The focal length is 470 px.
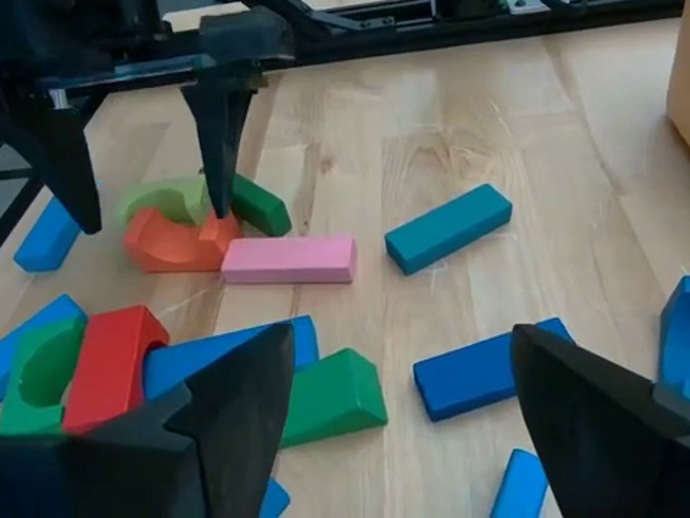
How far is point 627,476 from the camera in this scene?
0.213ft

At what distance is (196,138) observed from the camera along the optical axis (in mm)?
393

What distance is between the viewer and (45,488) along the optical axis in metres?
0.038

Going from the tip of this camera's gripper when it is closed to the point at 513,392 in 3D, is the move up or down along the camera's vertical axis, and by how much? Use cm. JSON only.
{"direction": "down", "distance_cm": 3.9}

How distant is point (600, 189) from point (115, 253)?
31.2 centimetres

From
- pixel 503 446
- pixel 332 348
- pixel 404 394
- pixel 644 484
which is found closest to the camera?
pixel 644 484

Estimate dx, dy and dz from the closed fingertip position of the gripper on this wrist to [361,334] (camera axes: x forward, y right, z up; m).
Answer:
(0.132, -0.006, -0.020)

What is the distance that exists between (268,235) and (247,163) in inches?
3.35

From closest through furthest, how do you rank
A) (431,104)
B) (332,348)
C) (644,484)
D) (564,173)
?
(644,484), (332,348), (564,173), (431,104)

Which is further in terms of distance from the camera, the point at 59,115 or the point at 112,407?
the point at 59,115

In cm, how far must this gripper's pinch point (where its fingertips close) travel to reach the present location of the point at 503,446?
11.5

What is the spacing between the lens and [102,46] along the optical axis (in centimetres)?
21.4

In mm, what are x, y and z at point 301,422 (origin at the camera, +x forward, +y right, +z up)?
(203, -19, -71)

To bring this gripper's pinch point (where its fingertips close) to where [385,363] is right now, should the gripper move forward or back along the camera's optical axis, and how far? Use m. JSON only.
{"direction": "forward", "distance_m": 0.119}

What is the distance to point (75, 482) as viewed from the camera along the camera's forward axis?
3.9cm

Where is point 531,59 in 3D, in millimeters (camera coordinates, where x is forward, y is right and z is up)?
(383, 155, 166)

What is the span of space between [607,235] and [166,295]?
256mm

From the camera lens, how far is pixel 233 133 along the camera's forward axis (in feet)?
0.837

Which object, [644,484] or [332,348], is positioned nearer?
[644,484]

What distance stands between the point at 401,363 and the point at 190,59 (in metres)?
0.180

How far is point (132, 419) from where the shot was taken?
64 millimetres

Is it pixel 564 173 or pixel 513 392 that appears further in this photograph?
pixel 564 173

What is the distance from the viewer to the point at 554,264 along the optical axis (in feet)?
0.809

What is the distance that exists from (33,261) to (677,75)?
0.421 metres

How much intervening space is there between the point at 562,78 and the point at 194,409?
0.385 meters

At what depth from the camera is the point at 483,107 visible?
351mm

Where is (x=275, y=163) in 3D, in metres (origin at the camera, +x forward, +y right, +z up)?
(0.350, -0.052, 0.071)
